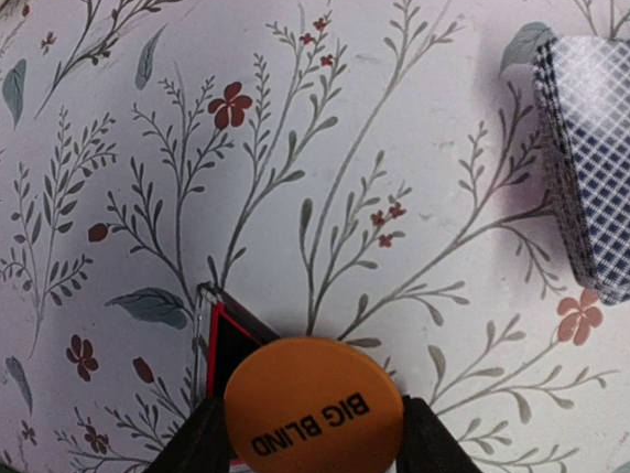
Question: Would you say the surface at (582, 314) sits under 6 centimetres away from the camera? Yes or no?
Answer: no

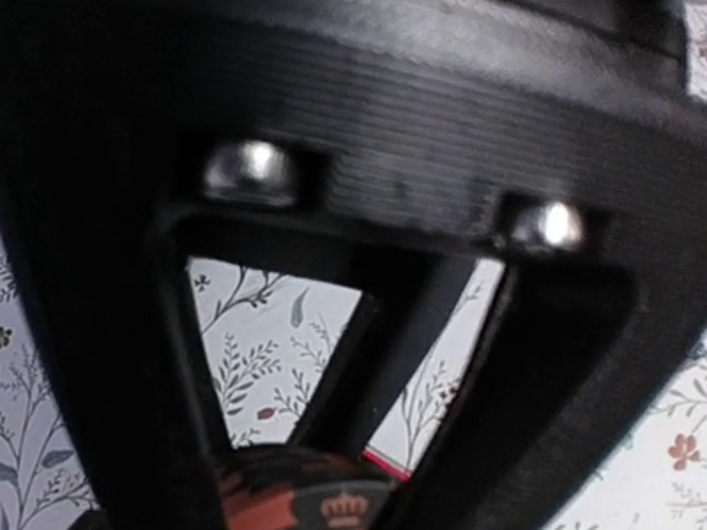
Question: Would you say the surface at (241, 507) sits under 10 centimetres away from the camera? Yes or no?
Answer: yes

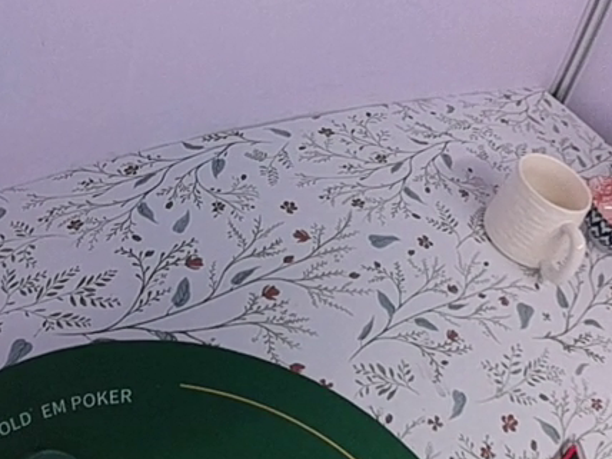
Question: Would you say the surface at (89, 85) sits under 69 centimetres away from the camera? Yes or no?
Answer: yes

